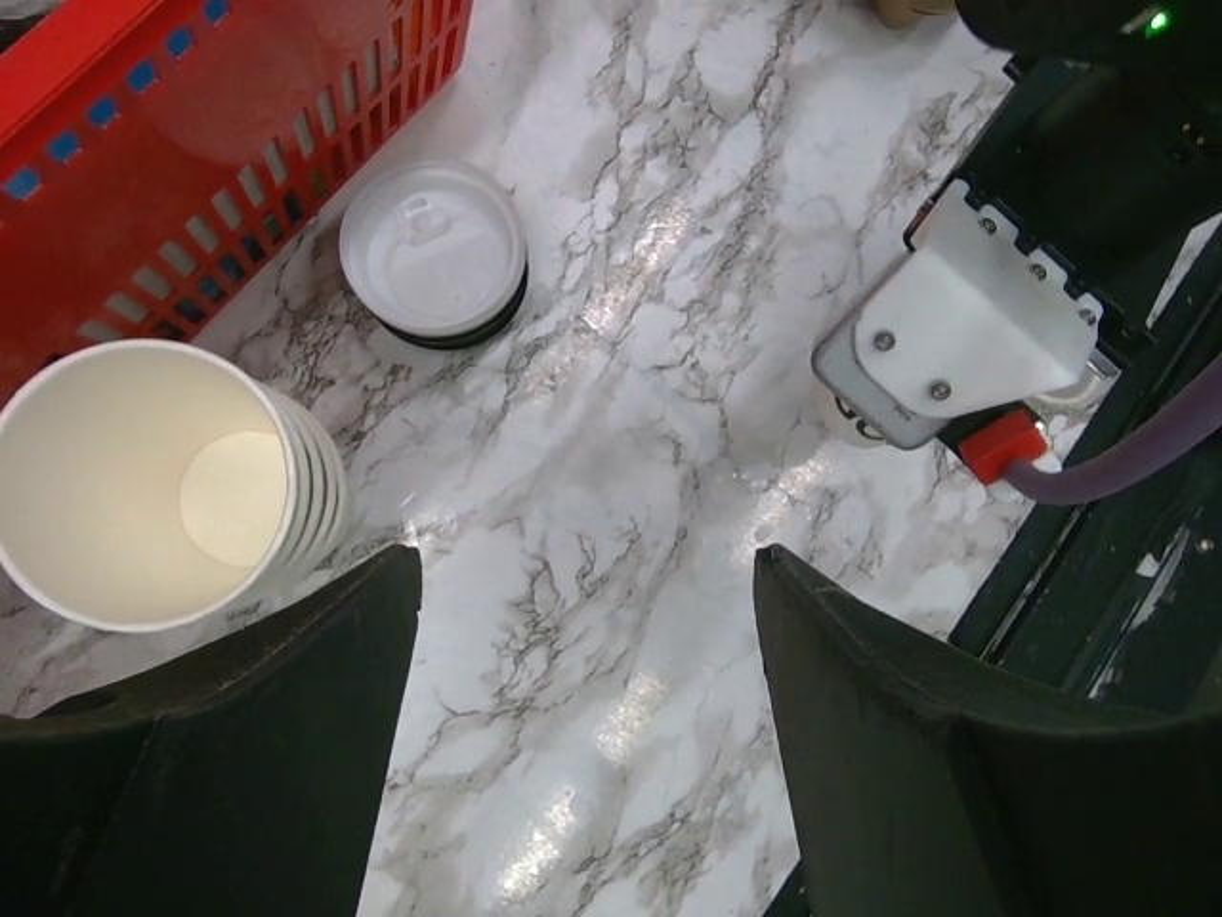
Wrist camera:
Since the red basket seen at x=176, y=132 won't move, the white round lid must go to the left in the image to meet it.
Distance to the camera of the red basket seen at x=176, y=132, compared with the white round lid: closer.
